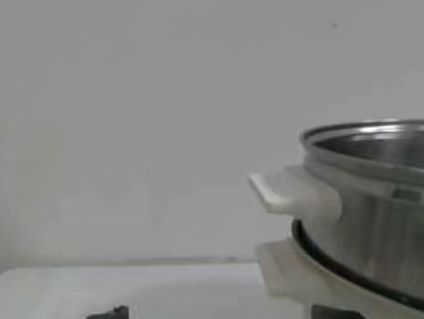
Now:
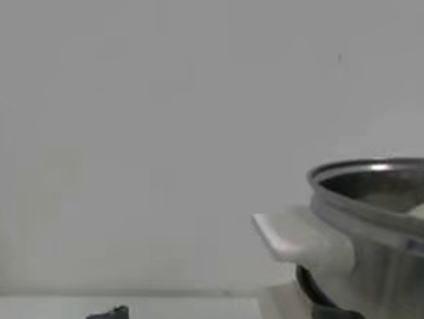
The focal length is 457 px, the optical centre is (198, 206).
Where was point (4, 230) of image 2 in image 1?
[12, 207]
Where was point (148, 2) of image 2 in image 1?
out of view
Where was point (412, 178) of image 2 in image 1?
[402, 139]
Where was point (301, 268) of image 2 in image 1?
[296, 223]
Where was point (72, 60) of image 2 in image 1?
[70, 36]
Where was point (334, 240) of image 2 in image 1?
[323, 192]
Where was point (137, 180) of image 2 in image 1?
[139, 153]
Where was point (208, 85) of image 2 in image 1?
[205, 56]
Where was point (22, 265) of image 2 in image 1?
[31, 240]
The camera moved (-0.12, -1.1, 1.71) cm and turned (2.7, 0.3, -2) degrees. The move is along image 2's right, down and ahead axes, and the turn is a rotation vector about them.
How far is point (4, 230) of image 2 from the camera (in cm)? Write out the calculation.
In image 1: (12, 207)
Lens distortion: small
Without the rotation = (12, 207) rotated by (-2.7, -0.3, 2) degrees = (9, 222)
Shift in y = 222 - 230 = -8 px, too small to triangulate
Depth by eye: about 61.6 cm
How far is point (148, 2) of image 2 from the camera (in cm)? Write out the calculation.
In image 1: out of view, so can't triangulate
Depth by eye: about 54.6 cm
